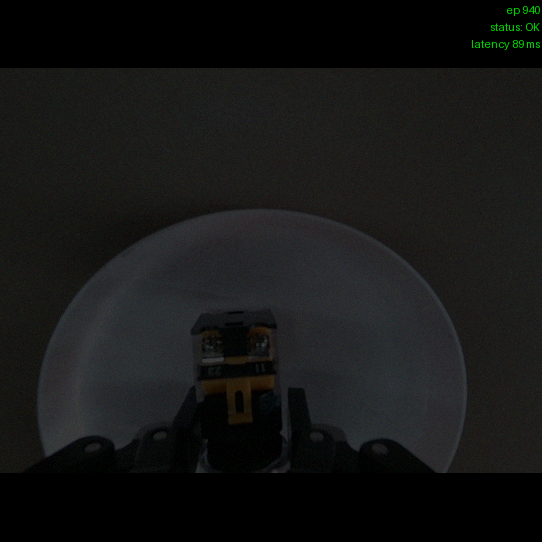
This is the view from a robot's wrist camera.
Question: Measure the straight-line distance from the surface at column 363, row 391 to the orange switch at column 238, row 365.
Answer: 7.4 cm

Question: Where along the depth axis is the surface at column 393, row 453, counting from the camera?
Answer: 10.5 cm

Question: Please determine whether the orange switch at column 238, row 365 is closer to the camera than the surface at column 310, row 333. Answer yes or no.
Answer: yes

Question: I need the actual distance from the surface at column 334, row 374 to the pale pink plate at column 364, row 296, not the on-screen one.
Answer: 4.1 cm

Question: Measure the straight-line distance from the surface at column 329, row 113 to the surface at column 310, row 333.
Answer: 9.5 cm

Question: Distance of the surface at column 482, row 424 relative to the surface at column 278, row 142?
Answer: 17.6 cm

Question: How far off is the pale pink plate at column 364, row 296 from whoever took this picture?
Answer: 16.1 cm

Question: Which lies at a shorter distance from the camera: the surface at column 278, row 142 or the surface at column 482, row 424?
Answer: the surface at column 278, row 142

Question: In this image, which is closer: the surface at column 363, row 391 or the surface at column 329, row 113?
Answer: the surface at column 329, row 113

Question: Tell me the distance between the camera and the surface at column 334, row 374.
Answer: 17.1 cm

